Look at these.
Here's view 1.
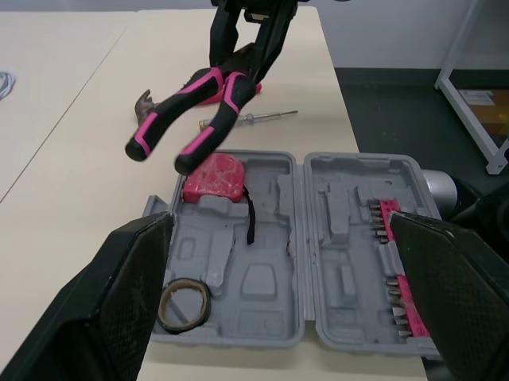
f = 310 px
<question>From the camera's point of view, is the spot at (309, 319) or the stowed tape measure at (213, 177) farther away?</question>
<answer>the stowed tape measure at (213, 177)</answer>
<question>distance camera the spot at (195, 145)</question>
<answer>19.3 cm</answer>
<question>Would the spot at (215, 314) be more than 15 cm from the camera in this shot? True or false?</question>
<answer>true</answer>
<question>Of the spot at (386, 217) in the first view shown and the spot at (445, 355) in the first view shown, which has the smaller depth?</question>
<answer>the spot at (445, 355) in the first view shown</answer>
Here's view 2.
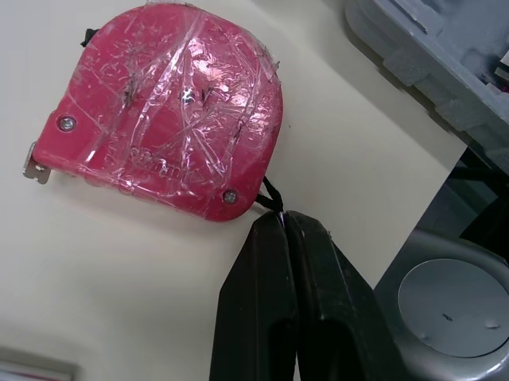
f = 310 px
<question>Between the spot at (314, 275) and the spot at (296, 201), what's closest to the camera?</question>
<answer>the spot at (314, 275)</answer>
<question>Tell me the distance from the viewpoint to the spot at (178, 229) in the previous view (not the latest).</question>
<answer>28.3 cm</answer>
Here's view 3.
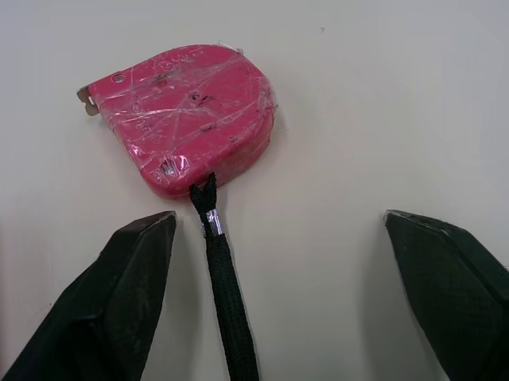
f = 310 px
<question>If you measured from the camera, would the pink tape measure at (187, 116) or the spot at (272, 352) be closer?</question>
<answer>the spot at (272, 352)</answer>
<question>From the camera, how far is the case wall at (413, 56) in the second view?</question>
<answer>9.7 cm</answer>
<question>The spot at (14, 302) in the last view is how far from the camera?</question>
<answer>9.9 cm</answer>
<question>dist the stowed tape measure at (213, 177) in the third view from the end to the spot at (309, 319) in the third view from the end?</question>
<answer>15.7 cm</answer>
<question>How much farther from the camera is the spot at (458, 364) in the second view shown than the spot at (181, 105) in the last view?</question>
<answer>6.7 cm</answer>
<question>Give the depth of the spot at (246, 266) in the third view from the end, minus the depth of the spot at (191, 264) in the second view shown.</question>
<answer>16.6 cm</answer>
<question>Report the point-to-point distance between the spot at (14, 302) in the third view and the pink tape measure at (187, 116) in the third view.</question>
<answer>8.3 cm</answer>
